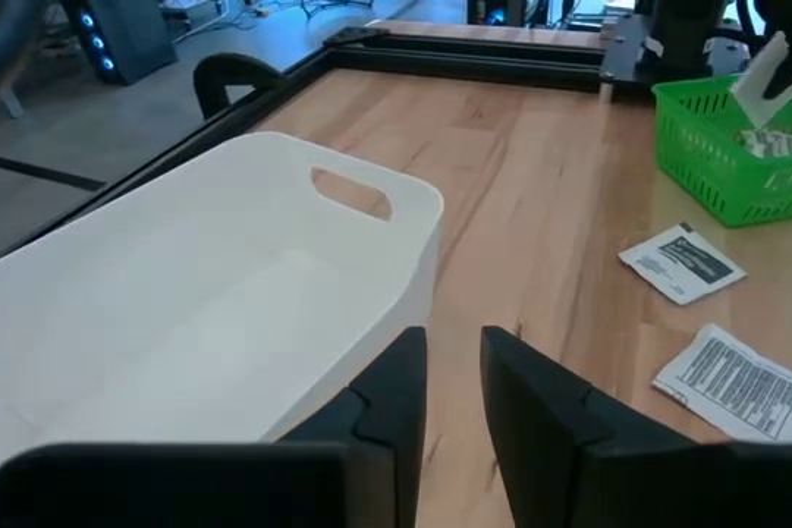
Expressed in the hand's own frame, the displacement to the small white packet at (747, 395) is 5.8 inches right, 3.0 inches down and 3.6 inches forward.
